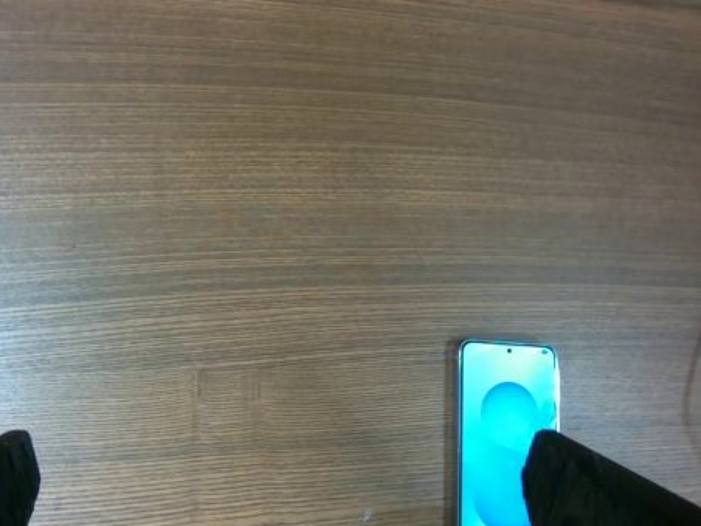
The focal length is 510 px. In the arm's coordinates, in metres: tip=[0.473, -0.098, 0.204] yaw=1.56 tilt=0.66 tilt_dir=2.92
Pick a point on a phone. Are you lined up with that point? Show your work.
Phone: pixel (506, 370)
Spot straight below the gripper: (224, 399)
Offset right in the image ~ 0.184 m
Offset up in the image ~ 0.019 m
Image right, in the arm's axes = (cos(yaw), sin(yaw)) = (cos(1.56), sin(1.56)) = (0.011, 1.000)
Image up, in the arm's axes = (-sin(yaw), cos(yaw)) = (-1.000, 0.011)
Move = offset right * image right + offset up * image up = 0.184 * (0.011, 1.000) + 0.019 * (-1.000, 0.011) = (-0.017, 0.184) m
Goal = tip + move = (0.473, -0.098) + (-0.017, 0.184) = (0.456, 0.086) m
Length of the move = sqrt((-0.017)**2 + 0.184**2) = 0.185 m
Lined up (within 0.02 m)? 0.185 >= 0.02, so no
